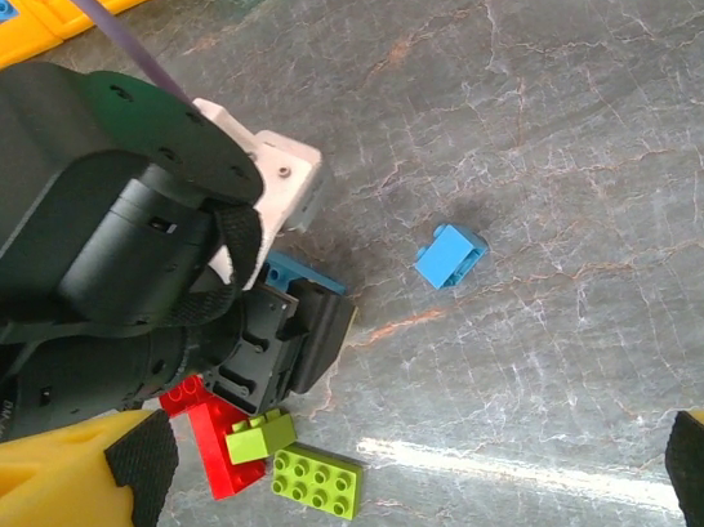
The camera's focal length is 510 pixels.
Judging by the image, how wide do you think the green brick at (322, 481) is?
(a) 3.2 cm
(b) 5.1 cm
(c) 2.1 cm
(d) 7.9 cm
a
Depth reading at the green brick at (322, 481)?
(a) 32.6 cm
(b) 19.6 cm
a
